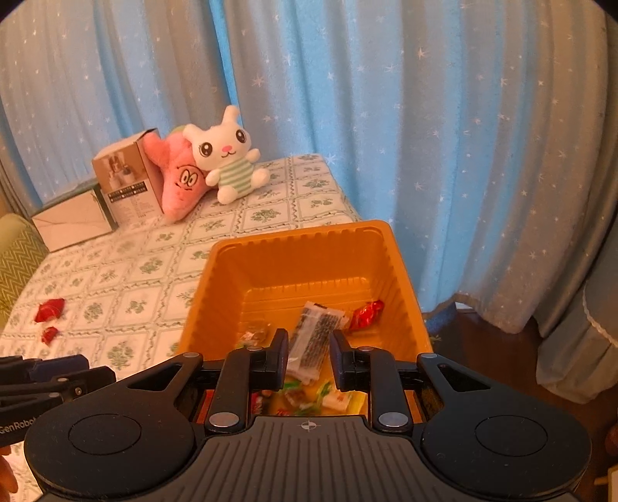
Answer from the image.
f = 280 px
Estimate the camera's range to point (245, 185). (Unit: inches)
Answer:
21.9 inches, roughly.
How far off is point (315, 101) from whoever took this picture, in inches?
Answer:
The depth is 26.2 inches.
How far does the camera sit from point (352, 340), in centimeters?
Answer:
I'd say 29.7 centimeters.
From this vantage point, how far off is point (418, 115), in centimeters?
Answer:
63.2 centimeters or so.
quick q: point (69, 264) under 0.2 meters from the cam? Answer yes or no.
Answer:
no
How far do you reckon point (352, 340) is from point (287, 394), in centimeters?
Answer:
Straight line: 9.3 centimeters.
